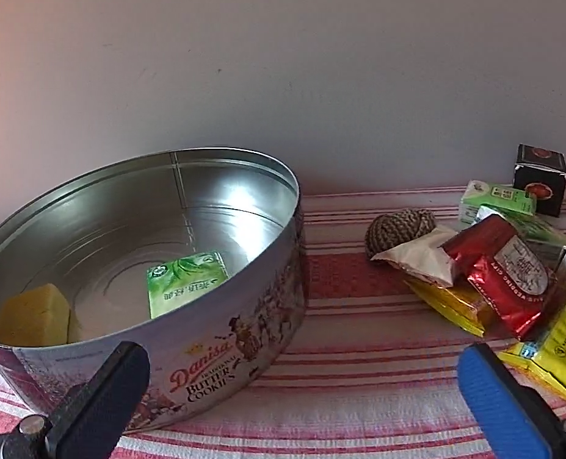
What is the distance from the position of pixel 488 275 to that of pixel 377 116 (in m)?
0.216

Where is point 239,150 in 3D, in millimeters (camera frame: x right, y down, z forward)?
(-40, -71, 333)

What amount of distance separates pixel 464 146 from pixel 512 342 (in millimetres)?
237

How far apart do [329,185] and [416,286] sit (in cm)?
18.6

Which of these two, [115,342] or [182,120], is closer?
[115,342]

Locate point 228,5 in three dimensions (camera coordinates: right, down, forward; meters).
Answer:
(-0.053, -0.207, 0.302)

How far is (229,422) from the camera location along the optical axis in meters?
0.176

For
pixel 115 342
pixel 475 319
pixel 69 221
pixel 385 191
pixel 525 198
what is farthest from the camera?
pixel 385 191

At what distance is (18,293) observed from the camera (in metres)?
0.261

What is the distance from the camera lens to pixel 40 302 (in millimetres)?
238

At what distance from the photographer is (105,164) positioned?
1.274 feet

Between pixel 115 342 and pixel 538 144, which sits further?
pixel 538 144

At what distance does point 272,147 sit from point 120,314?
0.707 ft

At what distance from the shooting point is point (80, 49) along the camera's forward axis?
0.321m

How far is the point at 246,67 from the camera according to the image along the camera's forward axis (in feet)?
1.093

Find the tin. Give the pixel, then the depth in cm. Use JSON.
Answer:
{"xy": [237, 341], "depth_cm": 17.5}

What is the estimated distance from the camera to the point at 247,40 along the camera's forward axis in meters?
0.319

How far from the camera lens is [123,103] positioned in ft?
1.155
